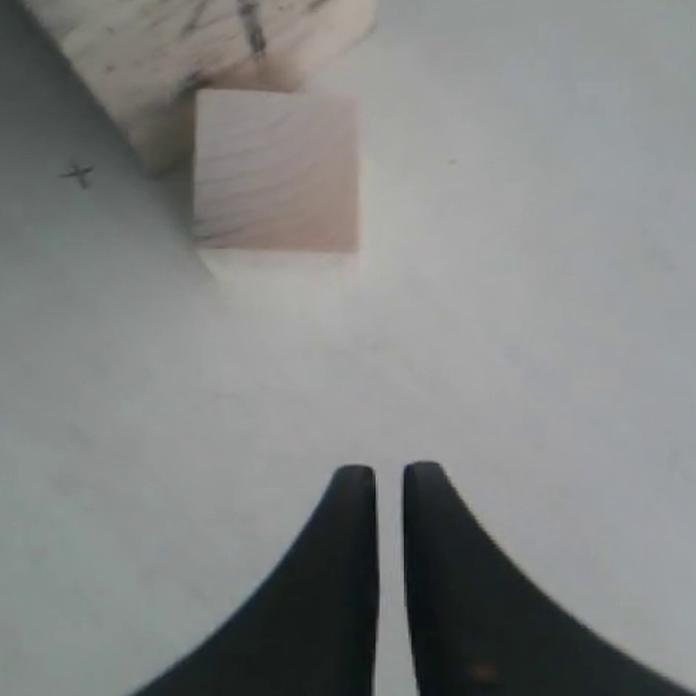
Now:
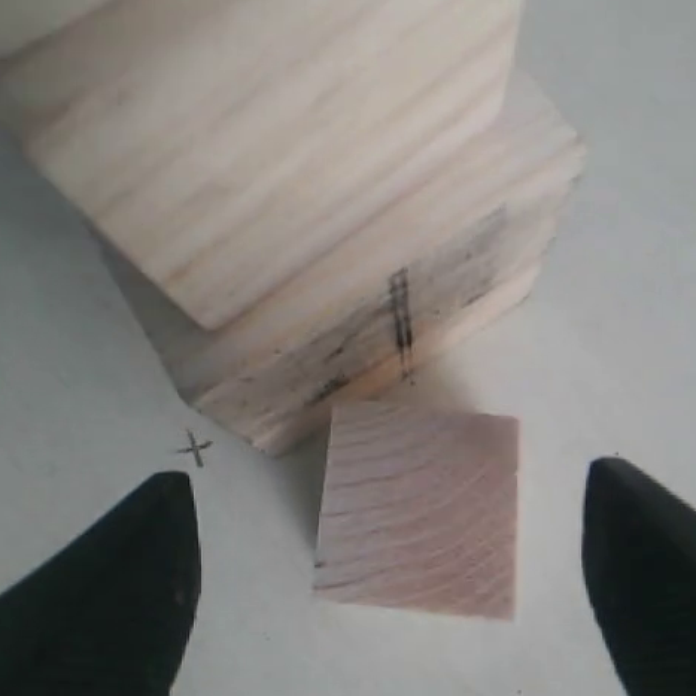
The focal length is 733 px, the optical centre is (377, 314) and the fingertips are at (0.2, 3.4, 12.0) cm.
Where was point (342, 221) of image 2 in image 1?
out of view
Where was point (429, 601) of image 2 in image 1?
[291, 244]
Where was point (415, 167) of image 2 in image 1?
out of view
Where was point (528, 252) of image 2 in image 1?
out of view
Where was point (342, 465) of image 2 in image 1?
[210, 142]
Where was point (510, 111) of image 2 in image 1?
out of view
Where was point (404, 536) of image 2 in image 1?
[267, 196]
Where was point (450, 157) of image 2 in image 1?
out of view
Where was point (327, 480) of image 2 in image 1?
[198, 155]
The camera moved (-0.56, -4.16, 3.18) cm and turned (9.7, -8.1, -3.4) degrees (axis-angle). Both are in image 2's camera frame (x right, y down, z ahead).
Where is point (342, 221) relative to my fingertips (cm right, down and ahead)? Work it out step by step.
In image 1: out of view, so can't triangulate
Depth ≈ 11.1 cm
Right of the camera = (x - centre x) · depth / focal length = (342 - 377) · 11.1 / 733 = -0.5 cm
Down from the camera = (y - centre y) · depth / focal length = (221 - 314) · 11.1 / 733 = -1.4 cm
Offset = (right, down, depth) - fingertips = (-0.5, -1.4, 11.1) - (0.2, 3.4, 12.0) = (-0.7, -4.8, -0.9) cm
If I closed now, would that point be between the fingertips? no
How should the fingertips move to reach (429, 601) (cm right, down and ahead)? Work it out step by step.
In image 1: (291, 244)
Lens distortion: small
Corrected for the turn = (291, 244) rotated by (-9.7, 8.1, 3.4) degrees = (396, 367)
Shift in y = 367 - 601 = -234 px
Pixels from centre = 367 - 314 = 53 px
Depth = (focal length · move down - pixels from centre · move ahead) / shift = (733 · (-4.16) - 53 · 3.18) / (-234) = (-3049.28 - 168.54) / (-234) = -3217.82 / (-234) = 13.8 cm
Right of the camera = (x - centre x) · depth / focal length = (429 - 377) · 13.8 / 733 = 1.0 cm
Down from the camera = (y - centre y) · depth / focal length = (601 - 314) · 13.8 / 733 = 5.4 cm
Offset = (right, down, depth) - fingertips = (1.0, 5.4, 13.8) - (0.2, 3.4, 12.0) = (0.8, 2.0, 1.8) cm
If I closed now, would that point be between the fingertips? no
